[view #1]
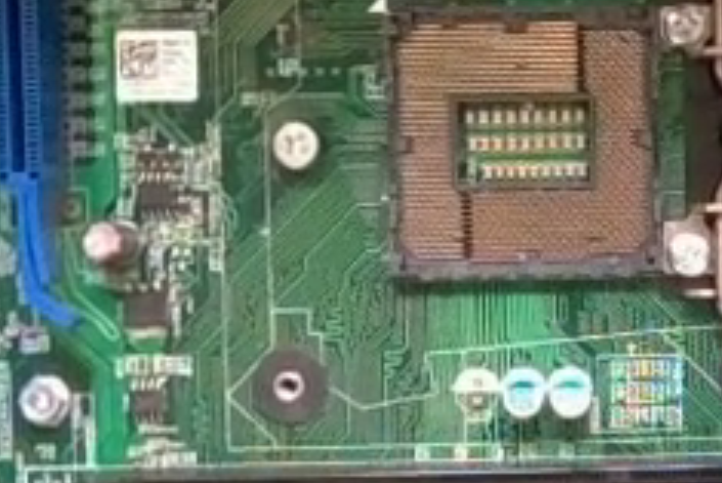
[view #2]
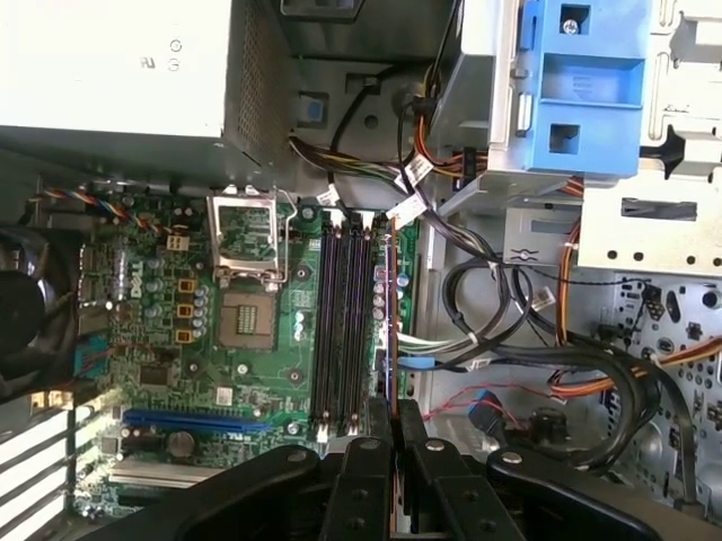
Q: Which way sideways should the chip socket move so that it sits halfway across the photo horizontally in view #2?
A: Right.
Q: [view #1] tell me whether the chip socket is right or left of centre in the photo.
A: Right.
